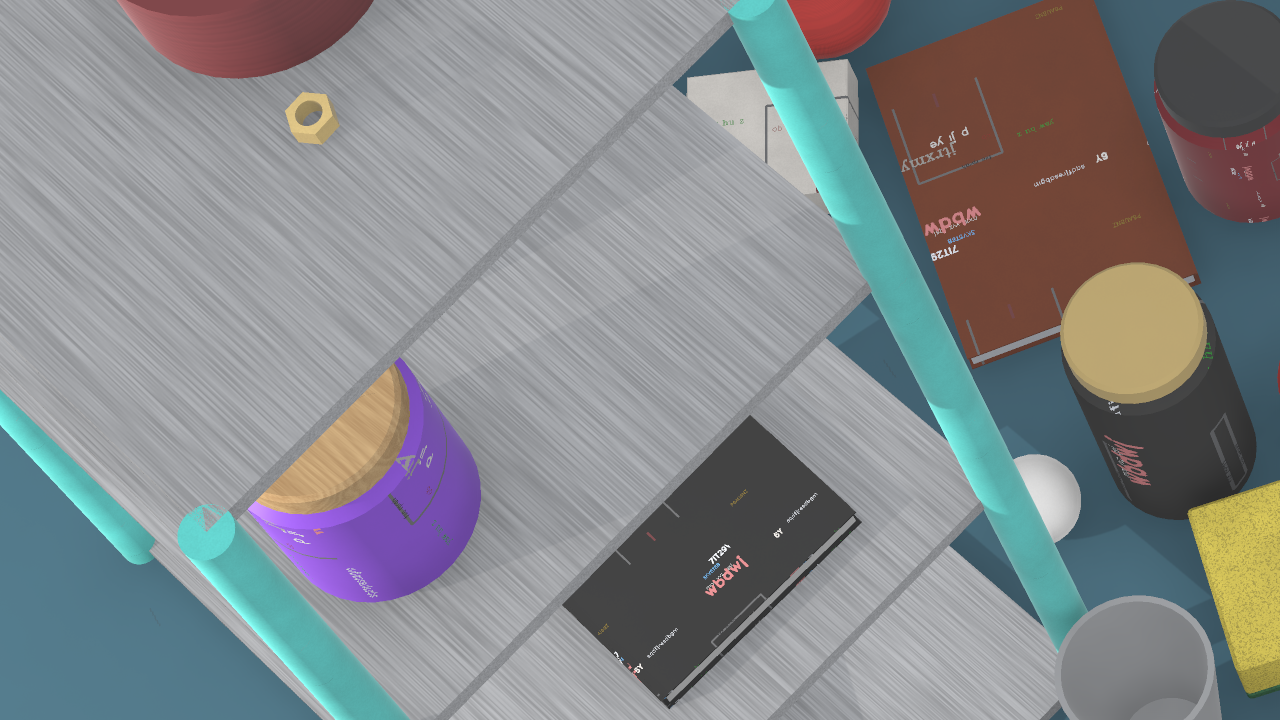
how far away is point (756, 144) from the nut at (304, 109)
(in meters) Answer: 0.74 m.
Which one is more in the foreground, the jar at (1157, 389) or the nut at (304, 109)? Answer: The nut.
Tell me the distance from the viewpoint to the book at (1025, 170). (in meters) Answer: 2.44 m.
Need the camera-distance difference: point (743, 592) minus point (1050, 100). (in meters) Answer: -0.33 m.
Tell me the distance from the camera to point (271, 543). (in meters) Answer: 1.95 m.
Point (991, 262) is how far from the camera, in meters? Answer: 2.43 m.
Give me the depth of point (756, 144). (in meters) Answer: 2.47 m.
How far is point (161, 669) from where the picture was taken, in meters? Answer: 2.47 m.
